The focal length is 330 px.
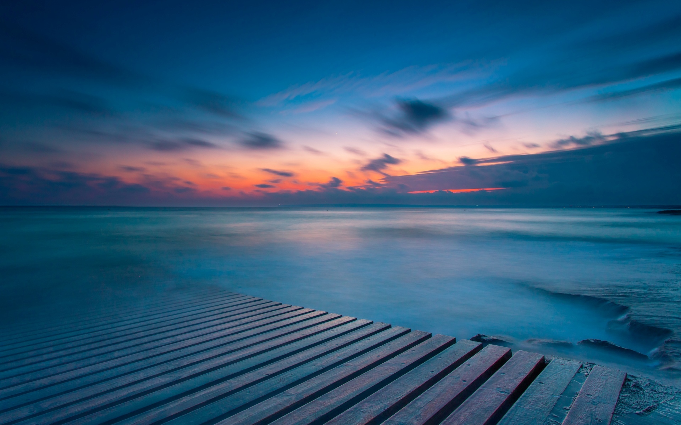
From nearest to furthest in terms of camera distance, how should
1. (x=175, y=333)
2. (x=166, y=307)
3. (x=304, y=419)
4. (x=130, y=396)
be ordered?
(x=304, y=419), (x=130, y=396), (x=175, y=333), (x=166, y=307)

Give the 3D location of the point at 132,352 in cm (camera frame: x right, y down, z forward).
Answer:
(-246, 165, 393)

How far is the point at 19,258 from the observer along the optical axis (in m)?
16.9

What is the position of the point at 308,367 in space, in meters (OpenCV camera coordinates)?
(-0.32, 1.54, 3.30)

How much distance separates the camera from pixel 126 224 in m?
47.2

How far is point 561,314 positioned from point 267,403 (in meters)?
7.66

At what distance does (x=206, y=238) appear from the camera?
26.3 meters

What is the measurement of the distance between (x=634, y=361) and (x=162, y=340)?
683 centimetres

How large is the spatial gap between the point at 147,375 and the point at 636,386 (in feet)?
16.0

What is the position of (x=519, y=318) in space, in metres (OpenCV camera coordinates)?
(4.03, 2.40, 7.50)

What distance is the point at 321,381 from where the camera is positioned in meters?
2.94

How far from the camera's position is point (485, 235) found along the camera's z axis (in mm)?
27812

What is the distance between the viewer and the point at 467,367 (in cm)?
318

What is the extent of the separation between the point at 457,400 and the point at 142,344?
3754 millimetres

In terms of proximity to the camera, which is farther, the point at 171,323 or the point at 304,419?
the point at 171,323

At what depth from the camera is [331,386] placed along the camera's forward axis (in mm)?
2879

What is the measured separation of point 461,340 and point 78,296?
10338 millimetres

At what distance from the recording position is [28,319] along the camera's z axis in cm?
661

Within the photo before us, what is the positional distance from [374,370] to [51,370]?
335 centimetres

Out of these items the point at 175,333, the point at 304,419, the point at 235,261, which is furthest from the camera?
the point at 235,261

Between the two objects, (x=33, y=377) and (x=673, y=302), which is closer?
(x=33, y=377)

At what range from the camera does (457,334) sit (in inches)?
263

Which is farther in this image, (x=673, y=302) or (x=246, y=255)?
(x=246, y=255)
